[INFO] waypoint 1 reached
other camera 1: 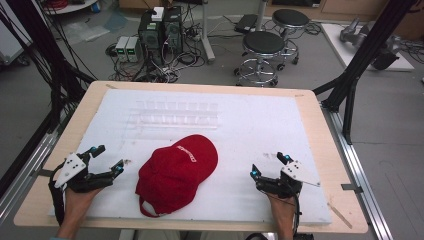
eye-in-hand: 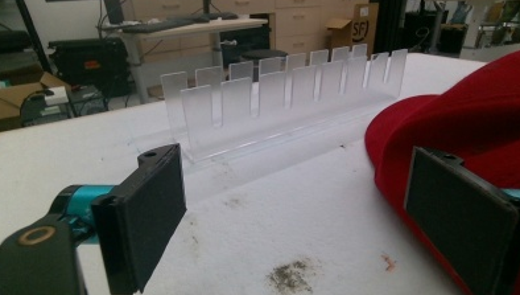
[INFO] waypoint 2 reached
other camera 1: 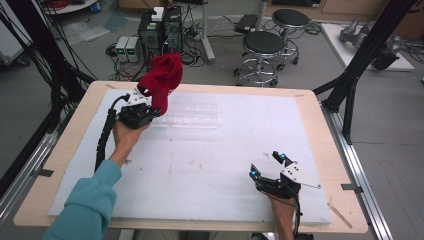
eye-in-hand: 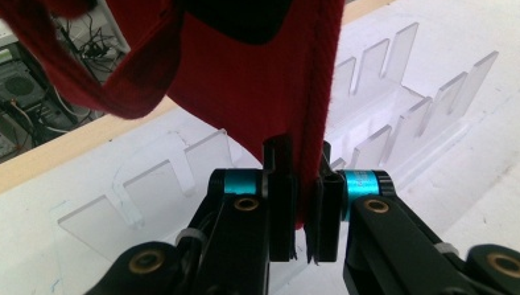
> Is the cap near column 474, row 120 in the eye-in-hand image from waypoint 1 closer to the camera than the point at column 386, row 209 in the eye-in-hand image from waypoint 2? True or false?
false
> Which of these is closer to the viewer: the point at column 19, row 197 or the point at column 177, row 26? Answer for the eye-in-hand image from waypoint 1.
the point at column 19, row 197
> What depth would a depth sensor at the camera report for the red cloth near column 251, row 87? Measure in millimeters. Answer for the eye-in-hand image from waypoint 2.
107 mm
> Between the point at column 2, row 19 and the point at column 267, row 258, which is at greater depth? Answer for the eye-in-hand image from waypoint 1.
the point at column 2, row 19
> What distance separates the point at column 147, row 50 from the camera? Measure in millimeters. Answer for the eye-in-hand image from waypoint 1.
2201 mm
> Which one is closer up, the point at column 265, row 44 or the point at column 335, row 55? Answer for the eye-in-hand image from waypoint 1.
the point at column 335, row 55
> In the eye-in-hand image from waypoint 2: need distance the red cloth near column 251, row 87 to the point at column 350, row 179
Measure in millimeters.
50 mm
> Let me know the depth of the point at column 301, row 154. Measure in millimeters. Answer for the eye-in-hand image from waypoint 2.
83 mm
